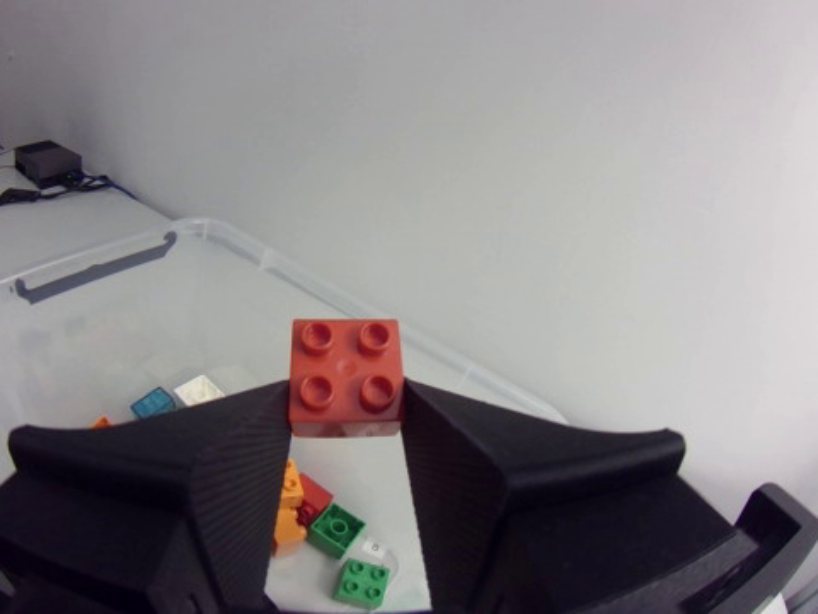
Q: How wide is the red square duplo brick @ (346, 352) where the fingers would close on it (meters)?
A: About 0.030m.
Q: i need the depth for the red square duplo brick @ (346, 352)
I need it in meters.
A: About 0.103m.
